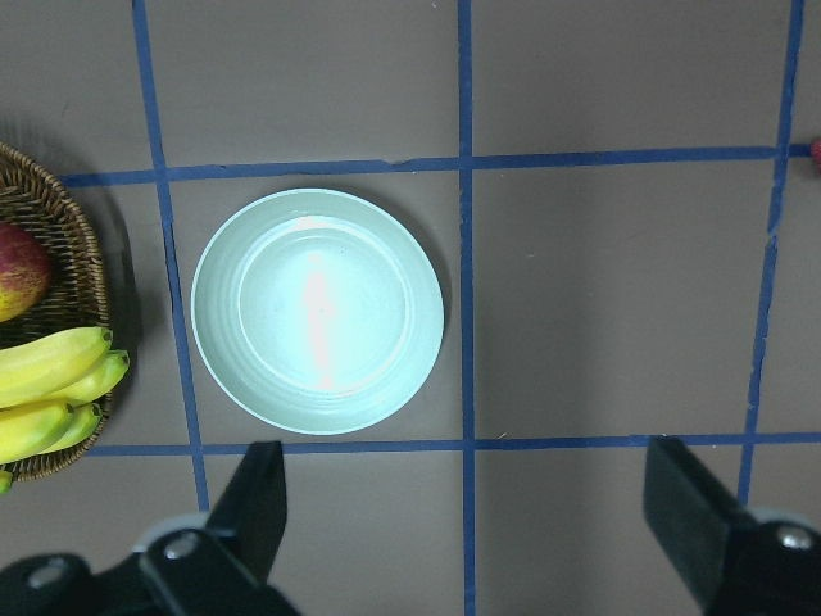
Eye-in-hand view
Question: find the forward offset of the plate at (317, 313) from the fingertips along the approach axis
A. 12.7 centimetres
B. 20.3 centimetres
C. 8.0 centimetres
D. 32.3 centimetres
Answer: D

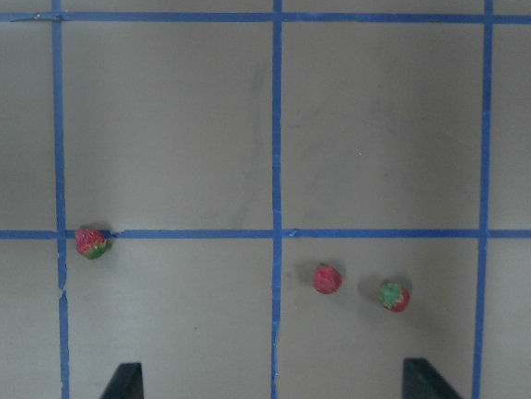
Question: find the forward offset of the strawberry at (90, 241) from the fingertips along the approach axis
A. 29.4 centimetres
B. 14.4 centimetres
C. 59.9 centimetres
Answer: A

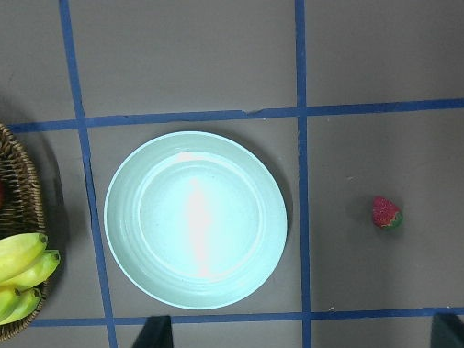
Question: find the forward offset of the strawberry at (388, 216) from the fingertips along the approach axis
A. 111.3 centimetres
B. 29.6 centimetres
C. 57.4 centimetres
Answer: B

